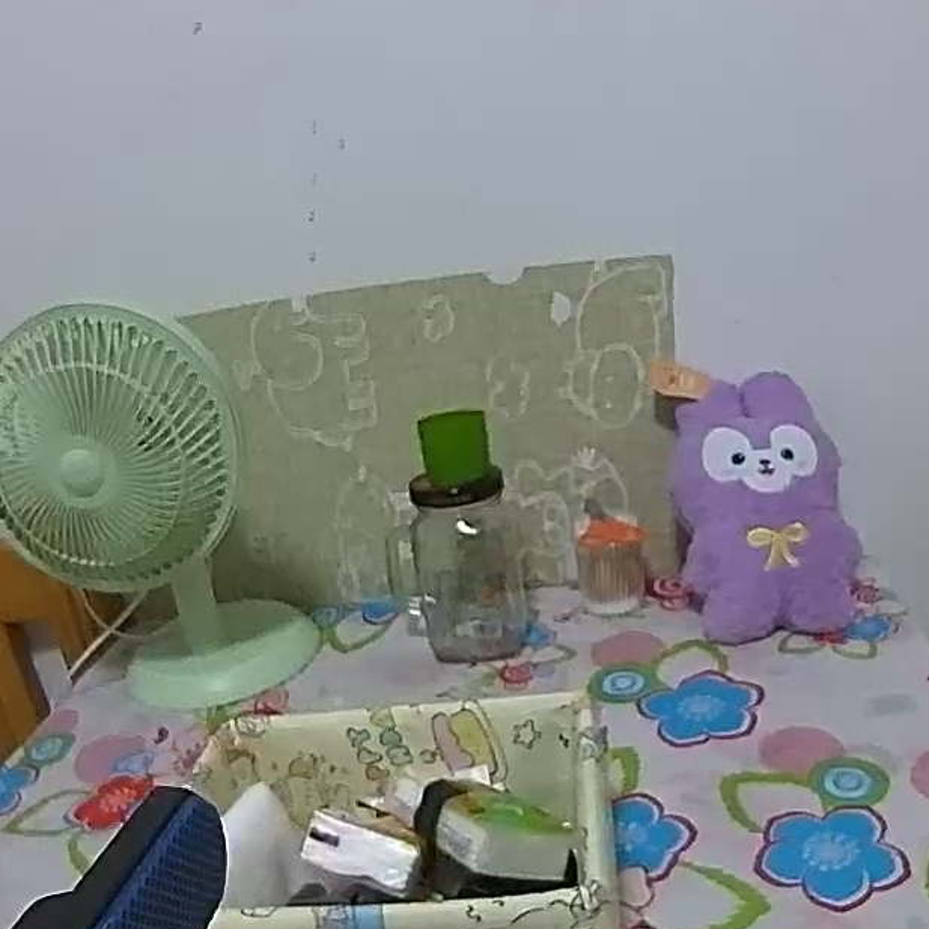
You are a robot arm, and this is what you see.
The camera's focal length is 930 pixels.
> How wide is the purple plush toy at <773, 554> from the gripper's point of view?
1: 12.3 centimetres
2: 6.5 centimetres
1
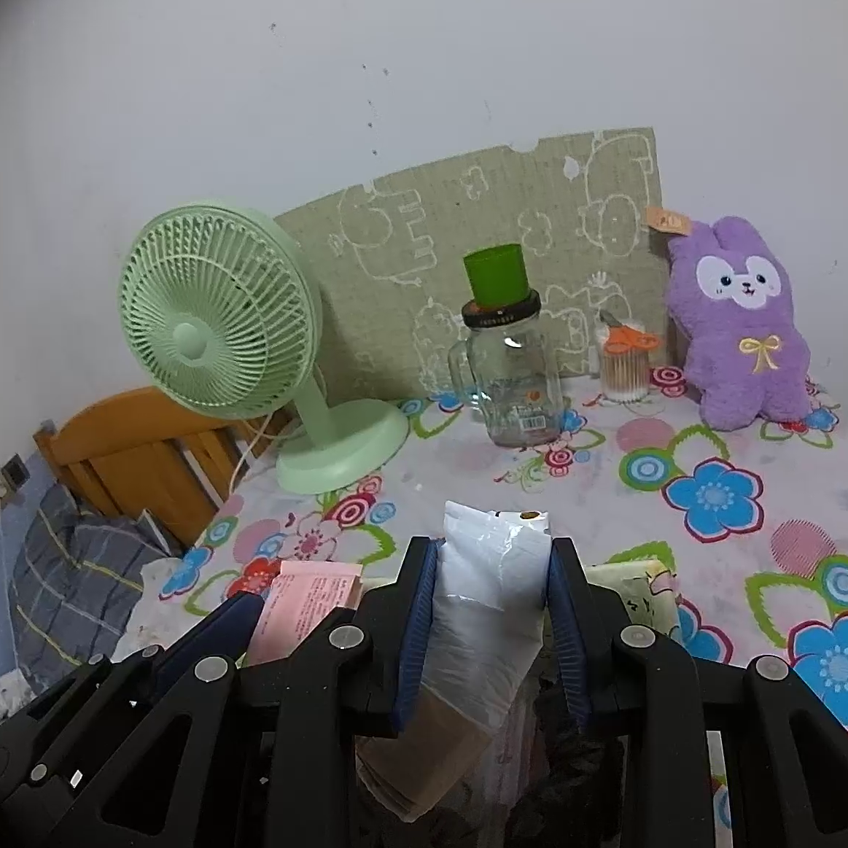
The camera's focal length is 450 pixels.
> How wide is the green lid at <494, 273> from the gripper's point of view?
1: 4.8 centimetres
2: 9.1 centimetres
1
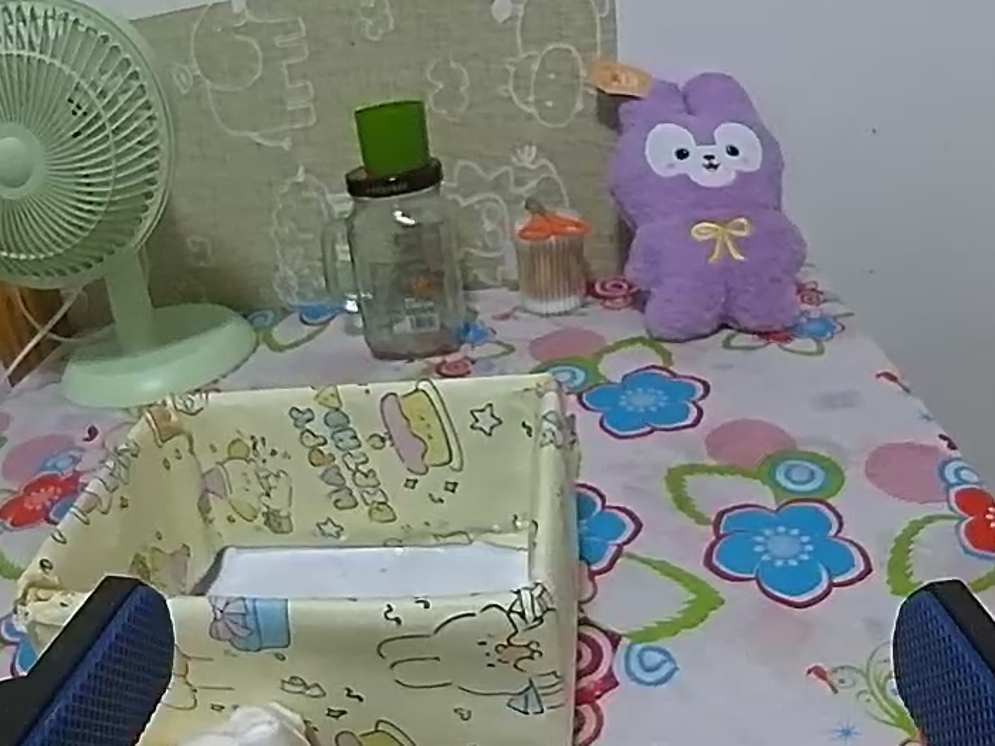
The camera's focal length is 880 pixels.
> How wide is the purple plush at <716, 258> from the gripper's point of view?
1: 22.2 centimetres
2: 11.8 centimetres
2
